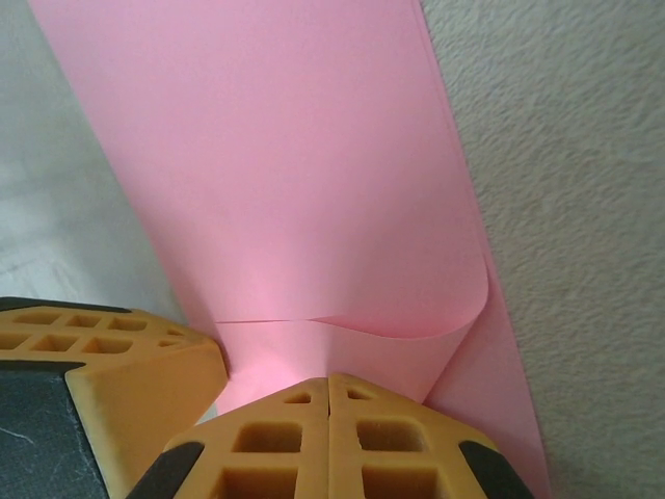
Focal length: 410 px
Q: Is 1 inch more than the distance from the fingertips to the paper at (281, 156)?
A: no
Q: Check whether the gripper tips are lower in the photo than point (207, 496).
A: no
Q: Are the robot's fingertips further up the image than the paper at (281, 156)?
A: no
